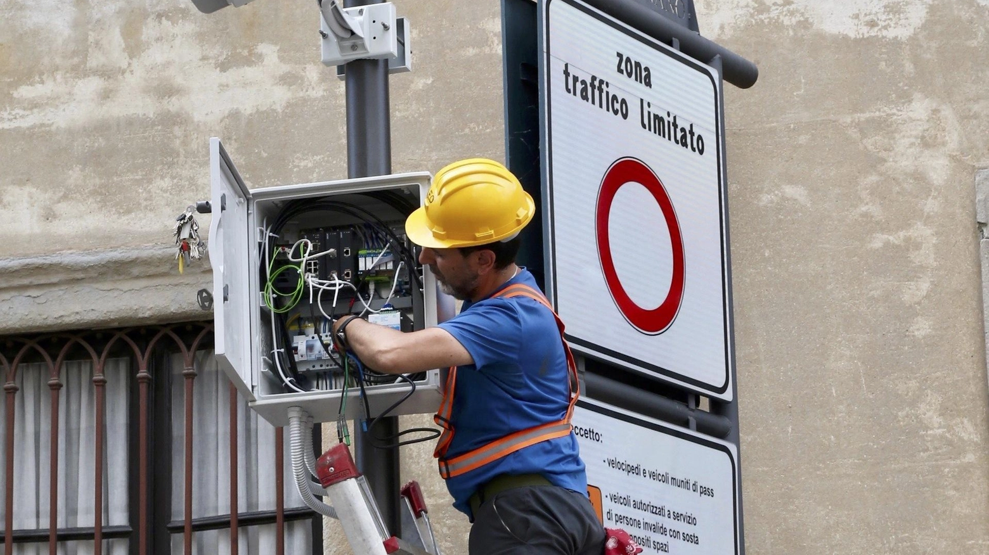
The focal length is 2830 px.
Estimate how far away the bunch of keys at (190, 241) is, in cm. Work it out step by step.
Edges: (192, 204), (183, 273)
Actual span: about 21.3 cm
Apparent span = sqrt((192 - 183)^2 + (273 - 204)^2) = 70 px
Depth = focal length * actual span / apparent span = 2830 * 21.3 / 70 = 861.1 cm
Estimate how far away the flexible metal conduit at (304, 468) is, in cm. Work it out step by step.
Edges: (294, 406), (323, 516)
Actual span: about 33.1 cm
Apparent span = sqrt((323 - 294)^2 + (516 - 406)^2) = 114 px
Depth = focal length * actual span / apparent span = 2830 * 33.1 / 114 = 821.7 cm
